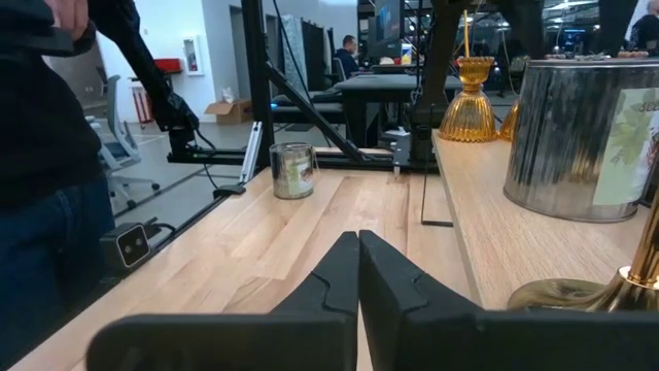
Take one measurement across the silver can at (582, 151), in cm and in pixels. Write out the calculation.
True size ≈ 9.0 cm
Edges: (570, 219), (599, 60)
Size in pixels = √((599 - 570)² + (219 - 60)²) = 162 px
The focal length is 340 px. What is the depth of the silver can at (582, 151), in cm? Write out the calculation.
Distance = focal length · true size / size in pixels = 340 · 9.0 / 162 = 18.9 cm
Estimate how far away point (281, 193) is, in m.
0.625
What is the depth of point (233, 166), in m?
0.861
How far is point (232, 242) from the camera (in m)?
0.483
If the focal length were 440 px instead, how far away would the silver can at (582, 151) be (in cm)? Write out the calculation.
Distance = focal length · true size / size in pixels = 440 · 9.0 / 162 = 24.4 cm
